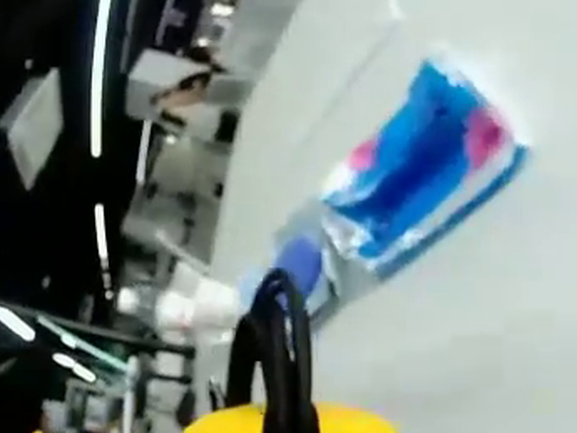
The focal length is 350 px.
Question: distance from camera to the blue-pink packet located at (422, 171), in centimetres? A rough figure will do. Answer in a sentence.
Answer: Relative to the camera, the blue-pink packet located at (422, 171) sits at a depth of 20 cm.

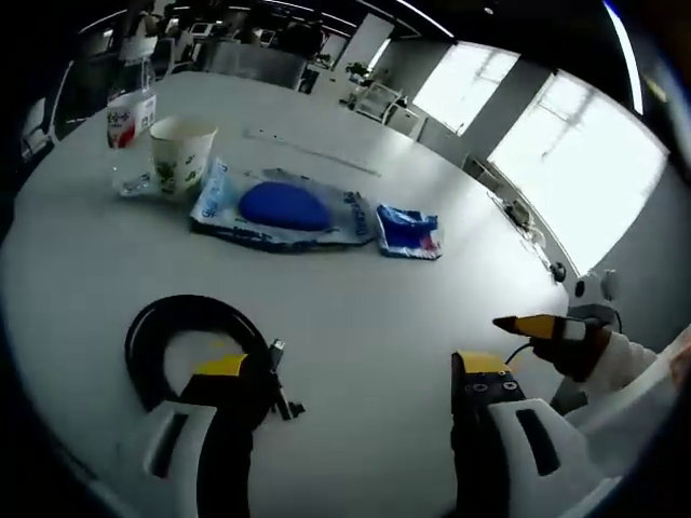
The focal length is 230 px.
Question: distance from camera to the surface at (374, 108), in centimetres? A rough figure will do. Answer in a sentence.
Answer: Relative to the camera, the surface at (374, 108) sits at a depth of 269 cm.

